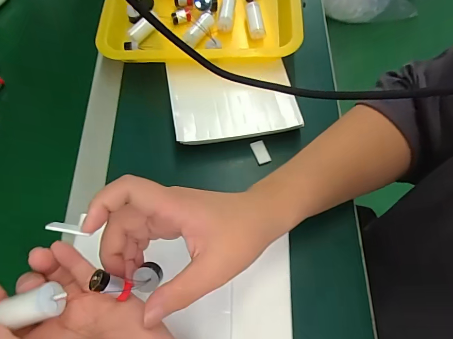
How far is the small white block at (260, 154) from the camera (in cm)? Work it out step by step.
Opposite edges: (255, 141), (265, 164)
True size ≈ 3.1 cm
Size in pixels = sqrt((265 - 255)^2 + (164 - 141)^2) = 25 px
Focal length ≈ 320 px
Depth = focal length * true size / size in pixels = 320 * 3.1 / 25 = 39.7 cm
